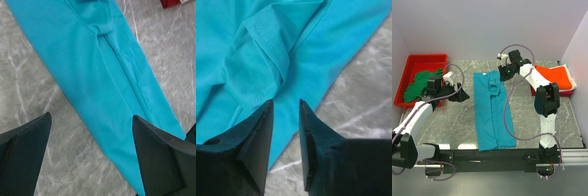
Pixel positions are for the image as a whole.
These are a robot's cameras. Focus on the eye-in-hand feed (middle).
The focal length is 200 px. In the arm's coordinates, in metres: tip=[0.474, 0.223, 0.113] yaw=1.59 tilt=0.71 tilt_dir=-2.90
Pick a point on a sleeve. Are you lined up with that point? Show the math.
Sleeve: at (271, 44)
Going straight down, the gripper lands at: (303, 82)
Offset right in the picture ≈ -0.027 m
Offset up in the picture ≈ 0.043 m
Picture right, in the arm's axes = (cos(yaw), sin(yaw)) = (cos(1.59), sin(1.59)) = (-0.019, 1.000)
Picture up, in the arm's axes = (-sin(yaw), cos(yaw)) = (-1.000, -0.019)
Move = offset right · picture right + offset up · picture up = -0.027 · (-0.019, 1.000) + 0.043 · (-1.000, -0.019) = (-0.042, -0.028) m
Target = tip + move = (0.474, 0.223) + (-0.042, -0.028) = (0.432, 0.195) m
Distance to move = √((-0.042)² + (-0.028)²) = 0.050 m
Lined up (within 0.02 m)? 0.050 ≥ 0.02, so no
